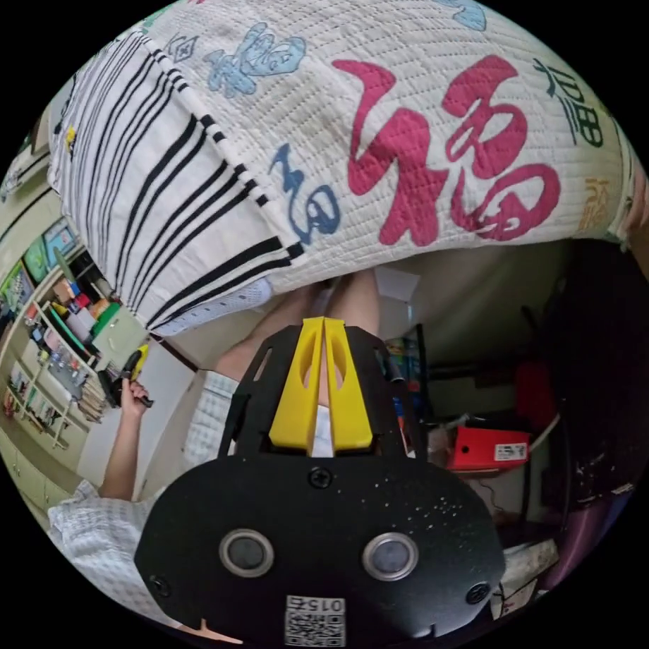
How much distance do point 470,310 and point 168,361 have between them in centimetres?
292.6

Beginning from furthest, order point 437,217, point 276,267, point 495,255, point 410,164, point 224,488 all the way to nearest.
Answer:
point 495,255, point 276,267, point 437,217, point 410,164, point 224,488

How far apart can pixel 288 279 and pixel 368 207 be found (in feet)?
0.372

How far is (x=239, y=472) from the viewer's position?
0.043m

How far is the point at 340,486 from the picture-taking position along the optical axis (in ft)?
0.138

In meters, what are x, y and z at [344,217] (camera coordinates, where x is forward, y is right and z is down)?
(0.136, 0.015, -0.080)

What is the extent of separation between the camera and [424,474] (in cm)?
4.3

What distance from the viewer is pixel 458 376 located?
945 millimetres

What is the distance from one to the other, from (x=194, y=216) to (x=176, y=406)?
2.790 meters

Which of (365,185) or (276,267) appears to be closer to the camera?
(365,185)

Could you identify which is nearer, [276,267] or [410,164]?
[410,164]

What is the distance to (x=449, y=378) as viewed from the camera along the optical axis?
38.74 inches

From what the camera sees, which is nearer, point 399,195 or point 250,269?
point 399,195

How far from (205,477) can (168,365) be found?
2787 millimetres

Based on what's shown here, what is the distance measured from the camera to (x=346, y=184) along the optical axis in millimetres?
116

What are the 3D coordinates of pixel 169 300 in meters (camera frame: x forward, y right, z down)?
(0.259, -0.248, -0.038)

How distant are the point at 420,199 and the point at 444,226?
0.031m

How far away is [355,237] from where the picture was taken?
14.9 cm

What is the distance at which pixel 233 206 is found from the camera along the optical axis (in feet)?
0.453

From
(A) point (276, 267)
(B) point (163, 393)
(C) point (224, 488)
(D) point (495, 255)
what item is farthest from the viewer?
(B) point (163, 393)

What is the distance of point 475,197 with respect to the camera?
9.4 cm

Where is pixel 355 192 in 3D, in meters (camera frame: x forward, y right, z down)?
(0.119, 0.022, -0.091)

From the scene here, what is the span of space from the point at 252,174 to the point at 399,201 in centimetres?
11.1
